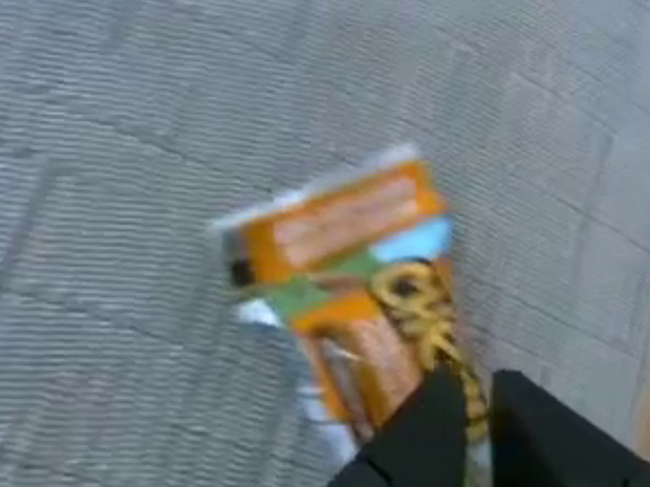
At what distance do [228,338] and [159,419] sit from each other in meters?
0.02

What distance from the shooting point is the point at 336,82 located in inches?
5.52

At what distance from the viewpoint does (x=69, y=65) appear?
12.6 centimetres

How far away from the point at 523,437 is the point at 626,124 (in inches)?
4.24

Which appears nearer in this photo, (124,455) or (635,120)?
(124,455)

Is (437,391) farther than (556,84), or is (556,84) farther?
(556,84)

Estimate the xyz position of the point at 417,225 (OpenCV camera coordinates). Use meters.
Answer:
(0.017, -0.003, 0.129)

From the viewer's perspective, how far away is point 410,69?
14.6 centimetres

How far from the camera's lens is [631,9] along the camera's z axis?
0.17m

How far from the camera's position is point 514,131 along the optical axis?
15.1 centimetres

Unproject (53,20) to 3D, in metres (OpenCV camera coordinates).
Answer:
(-0.044, -0.037, 0.127)

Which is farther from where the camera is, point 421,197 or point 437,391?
point 421,197

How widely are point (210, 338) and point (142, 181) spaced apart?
0.095ft

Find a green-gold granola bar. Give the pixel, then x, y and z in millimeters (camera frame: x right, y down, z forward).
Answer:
[362,287], at (7, 8, 122)

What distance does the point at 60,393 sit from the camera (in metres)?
0.12

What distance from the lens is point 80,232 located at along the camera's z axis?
12.2cm

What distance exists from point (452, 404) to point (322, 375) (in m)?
0.03

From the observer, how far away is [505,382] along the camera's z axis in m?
0.10
